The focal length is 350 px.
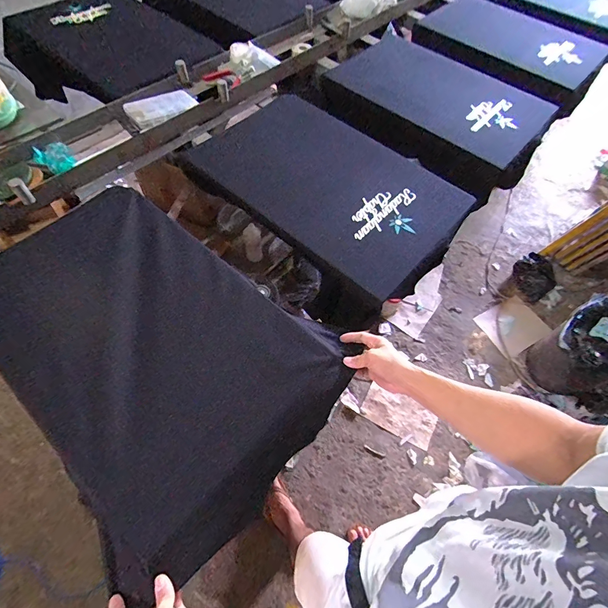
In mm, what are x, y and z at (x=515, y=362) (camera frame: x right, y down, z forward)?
(1010, 278, 1672)

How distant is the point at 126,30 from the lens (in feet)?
4.088

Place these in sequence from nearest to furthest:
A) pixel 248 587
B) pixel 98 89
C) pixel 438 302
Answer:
1. pixel 248 587
2. pixel 98 89
3. pixel 438 302

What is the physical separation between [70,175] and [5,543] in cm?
126.8

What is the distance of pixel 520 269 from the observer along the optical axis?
6.182 ft

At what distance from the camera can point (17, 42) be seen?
1233mm

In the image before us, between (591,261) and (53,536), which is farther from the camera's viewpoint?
(591,261)

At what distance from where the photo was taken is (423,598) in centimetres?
35.6

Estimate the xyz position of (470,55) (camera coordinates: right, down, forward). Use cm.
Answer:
(64.6, -96.6, 136.0)

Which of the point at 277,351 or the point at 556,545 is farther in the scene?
the point at 277,351

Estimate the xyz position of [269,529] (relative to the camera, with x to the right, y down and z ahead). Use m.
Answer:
(-0.121, 0.800, 1.241)

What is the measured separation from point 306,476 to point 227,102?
131.4 centimetres

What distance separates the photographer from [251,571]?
1200 mm

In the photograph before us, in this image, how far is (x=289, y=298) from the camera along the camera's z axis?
1.590 metres

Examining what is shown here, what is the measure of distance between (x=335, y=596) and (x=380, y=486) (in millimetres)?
857

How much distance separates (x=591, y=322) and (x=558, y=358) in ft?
1.023

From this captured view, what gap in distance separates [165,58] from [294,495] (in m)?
1.658

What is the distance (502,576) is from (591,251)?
2.528 metres

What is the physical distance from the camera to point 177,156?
966 mm

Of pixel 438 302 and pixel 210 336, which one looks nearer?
pixel 210 336

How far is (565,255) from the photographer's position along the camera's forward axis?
2.106m

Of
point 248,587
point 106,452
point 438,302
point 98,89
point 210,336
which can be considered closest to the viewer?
point 106,452

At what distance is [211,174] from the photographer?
37.69 inches
